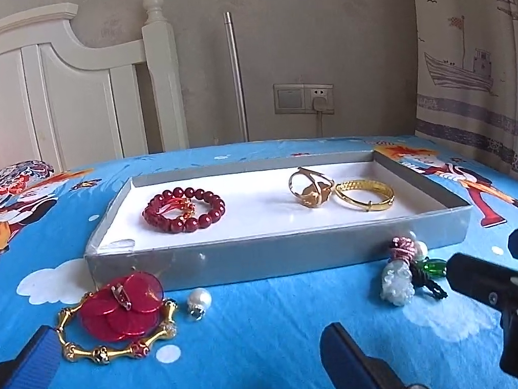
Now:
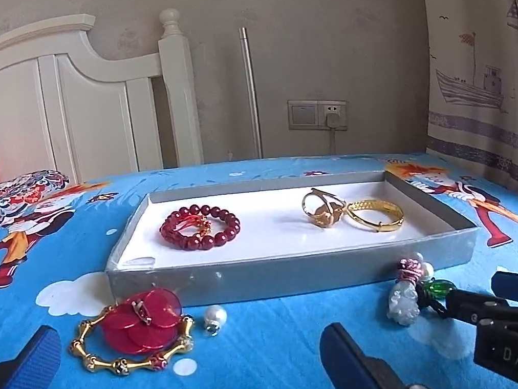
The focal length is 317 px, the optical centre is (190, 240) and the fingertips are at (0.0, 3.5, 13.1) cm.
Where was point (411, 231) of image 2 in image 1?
[402, 210]
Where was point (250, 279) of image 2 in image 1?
[235, 260]
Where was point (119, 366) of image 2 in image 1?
[99, 355]
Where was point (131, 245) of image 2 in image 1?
[112, 229]
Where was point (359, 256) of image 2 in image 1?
[349, 235]
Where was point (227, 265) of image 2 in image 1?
[210, 245]
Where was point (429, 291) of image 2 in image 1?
[424, 271]
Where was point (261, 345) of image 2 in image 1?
[248, 330]
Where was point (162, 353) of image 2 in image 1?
[143, 339]
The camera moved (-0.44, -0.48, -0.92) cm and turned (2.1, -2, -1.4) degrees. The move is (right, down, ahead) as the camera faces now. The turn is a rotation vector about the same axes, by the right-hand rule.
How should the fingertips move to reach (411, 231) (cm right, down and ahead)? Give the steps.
Same point in image 1: (402, 210)
Lens distortion: too large to triangulate
Estimated depth ≈ 24.7 cm
Right of the camera ≈ 21.0 cm
Down from the camera ≈ -0.8 cm
Offset = (right, down, depth) - fingertips = (21.0, -0.8, 24.7) - (0.0, 3.5, 13.1) = (21.0, -4.3, 11.6) cm
Between the fingers? no
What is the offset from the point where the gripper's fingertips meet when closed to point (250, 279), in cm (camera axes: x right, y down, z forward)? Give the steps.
Same point in image 1: (235, 260)
Lens distortion: small
With the camera's turn undone = (235, 260) rotated by (-2.1, 2, 1.4) degrees = (246, 273)
Shift in y = 273 - 279 = -6 px, too small to triangulate
Estimated depth ≈ 19.6 cm
Right of the camera = (x - centre x) · depth / focal length = (250 - 190) · 19.6 / 317 = 3.7 cm
Down from the camera = (y - centre y) · depth / focal length = (279 - 240) · 19.6 / 317 = 2.4 cm
Offset = (right, down, depth) - fingertips = (3.7, 2.4, 19.6) - (0.0, 3.5, 13.1) = (3.7, -1.1, 6.5) cm
Between the fingers? no
